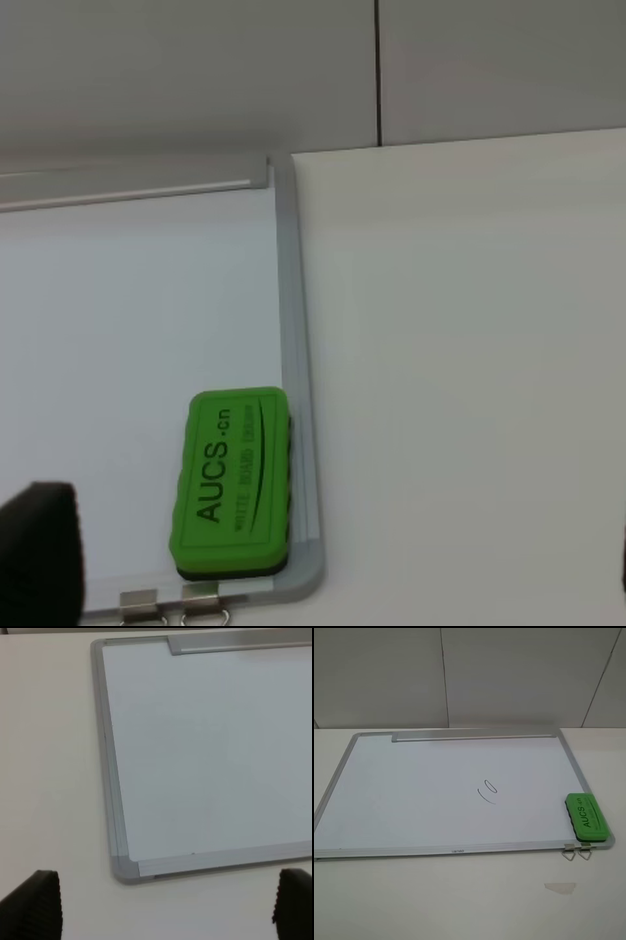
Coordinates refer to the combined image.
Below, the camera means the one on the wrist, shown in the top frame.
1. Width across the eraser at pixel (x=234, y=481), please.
Maybe 59 millimeters.
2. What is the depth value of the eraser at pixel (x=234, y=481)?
About 416 millimeters from the camera.
